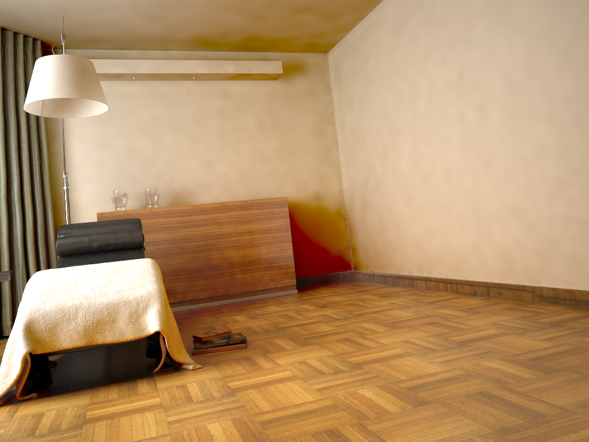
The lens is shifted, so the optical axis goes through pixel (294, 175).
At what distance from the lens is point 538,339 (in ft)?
7.13

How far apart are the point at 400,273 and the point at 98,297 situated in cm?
285

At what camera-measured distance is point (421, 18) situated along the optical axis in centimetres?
391

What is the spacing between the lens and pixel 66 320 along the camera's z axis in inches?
84.8

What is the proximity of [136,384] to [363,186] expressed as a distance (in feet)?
10.6

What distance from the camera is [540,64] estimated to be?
2.87 m

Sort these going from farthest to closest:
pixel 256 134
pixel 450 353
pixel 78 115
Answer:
pixel 256 134
pixel 78 115
pixel 450 353

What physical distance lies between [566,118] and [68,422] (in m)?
2.70

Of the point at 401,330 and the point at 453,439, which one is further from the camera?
the point at 401,330

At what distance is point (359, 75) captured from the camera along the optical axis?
4.94 meters

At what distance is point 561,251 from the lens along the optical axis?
2814 millimetres

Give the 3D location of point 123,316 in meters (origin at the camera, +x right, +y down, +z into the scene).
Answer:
(-0.75, 0.62, 2.22)

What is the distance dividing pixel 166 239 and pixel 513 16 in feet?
10.3

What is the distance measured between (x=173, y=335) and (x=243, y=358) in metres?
0.35

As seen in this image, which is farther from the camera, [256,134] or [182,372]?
[256,134]

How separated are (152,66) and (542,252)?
3.60 m

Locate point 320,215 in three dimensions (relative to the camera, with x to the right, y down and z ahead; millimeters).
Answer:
(274, 422, 5324)

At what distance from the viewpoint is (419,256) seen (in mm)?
4162

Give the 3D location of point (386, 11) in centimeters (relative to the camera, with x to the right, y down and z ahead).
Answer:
(79, -141, 439)

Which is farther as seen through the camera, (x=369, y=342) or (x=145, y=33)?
(x=145, y=33)

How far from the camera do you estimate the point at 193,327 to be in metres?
3.43

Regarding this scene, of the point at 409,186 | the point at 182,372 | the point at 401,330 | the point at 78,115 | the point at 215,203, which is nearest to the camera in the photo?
the point at 182,372

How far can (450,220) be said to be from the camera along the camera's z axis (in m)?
3.73
